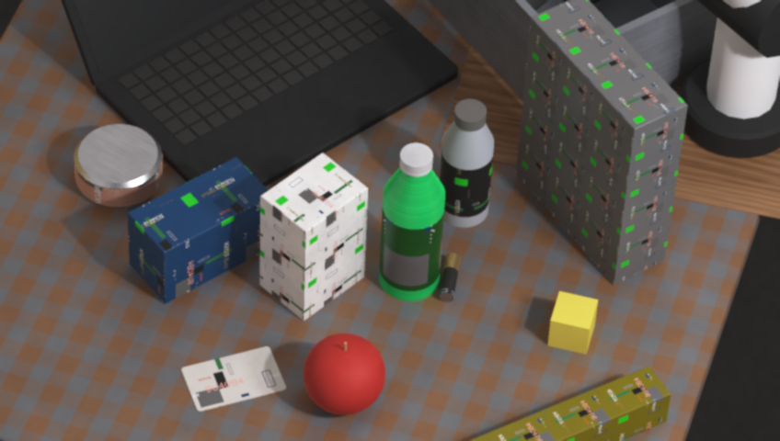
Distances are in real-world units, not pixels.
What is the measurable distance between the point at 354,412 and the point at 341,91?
0.412 metres

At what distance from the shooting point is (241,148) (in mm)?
3246

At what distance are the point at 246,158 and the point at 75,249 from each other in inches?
7.66

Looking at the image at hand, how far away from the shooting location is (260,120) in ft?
10.731

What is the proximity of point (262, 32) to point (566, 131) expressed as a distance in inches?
15.33

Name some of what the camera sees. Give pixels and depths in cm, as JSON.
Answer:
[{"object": "bottle", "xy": [412, 227], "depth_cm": 306.0}, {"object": "laptop", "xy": [253, 74], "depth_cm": 331.2}]

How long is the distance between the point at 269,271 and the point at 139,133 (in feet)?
0.702

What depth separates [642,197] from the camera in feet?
10.112

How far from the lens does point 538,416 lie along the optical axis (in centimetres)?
300.2

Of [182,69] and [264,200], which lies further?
[182,69]

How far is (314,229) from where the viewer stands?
3031mm

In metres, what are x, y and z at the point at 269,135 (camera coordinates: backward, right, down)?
(-3.258, -0.119, -0.084)

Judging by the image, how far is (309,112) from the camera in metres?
3.281

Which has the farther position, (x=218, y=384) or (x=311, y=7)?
(x=311, y=7)

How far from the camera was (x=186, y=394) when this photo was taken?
10.033 feet

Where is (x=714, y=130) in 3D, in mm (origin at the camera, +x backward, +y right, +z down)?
(-3254, 318, -88)

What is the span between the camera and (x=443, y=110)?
10.843ft
